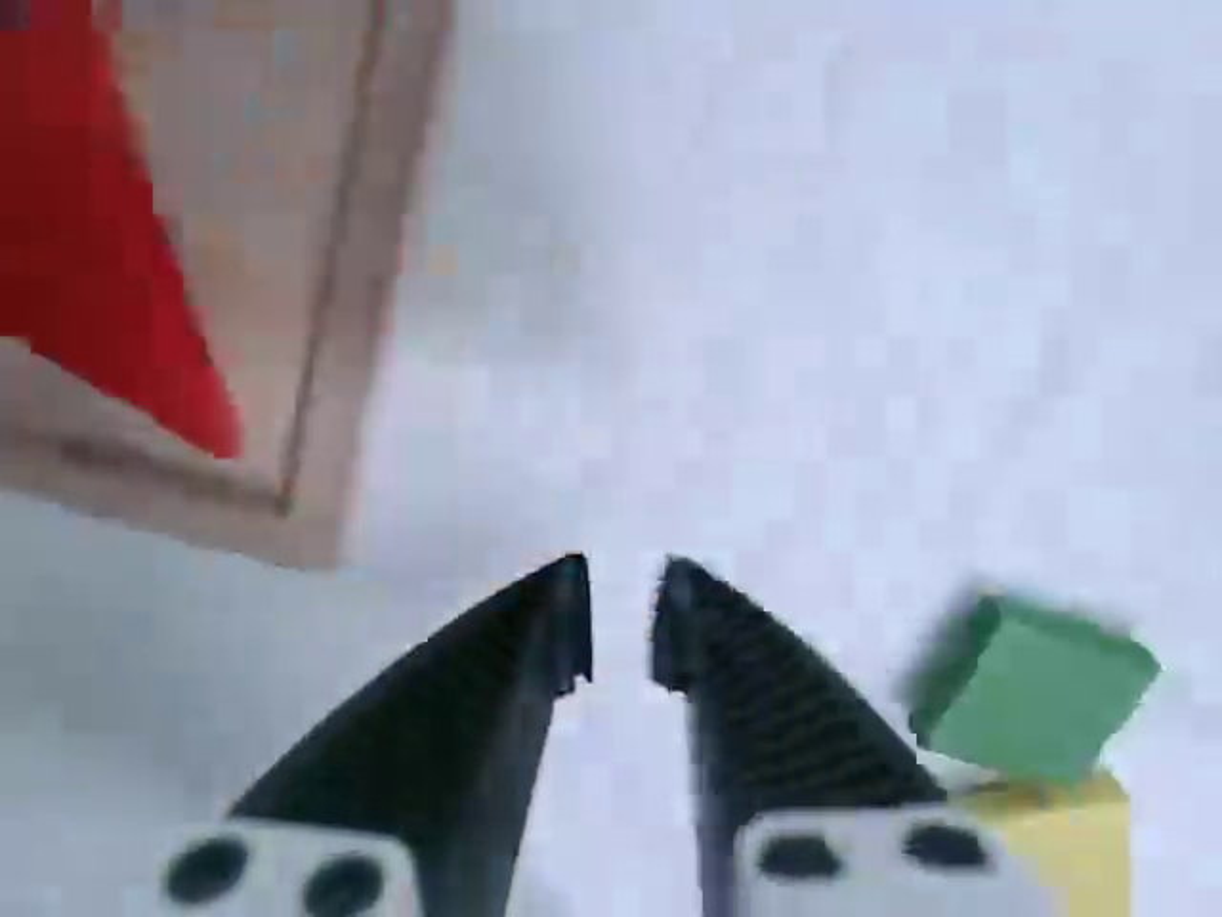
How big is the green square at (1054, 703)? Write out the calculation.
Actual span ≈ 3.7 cm
Edges: (951, 660), (1116, 730)
Span in the image = √((1116 - 951)² + (730 - 660)²) = 179 px
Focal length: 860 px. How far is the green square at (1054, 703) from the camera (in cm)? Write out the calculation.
Depth = focal length · actual span / span in the image = 860 · 3.7 / 179 = 17.8 cm
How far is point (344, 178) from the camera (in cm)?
14.2
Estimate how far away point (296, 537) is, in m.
0.17
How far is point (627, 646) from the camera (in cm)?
18.0
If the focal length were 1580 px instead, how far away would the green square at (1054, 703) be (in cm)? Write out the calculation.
Depth = focal length · actual span / span in the image = 1580 · 3.7 / 179 = 32.7 cm
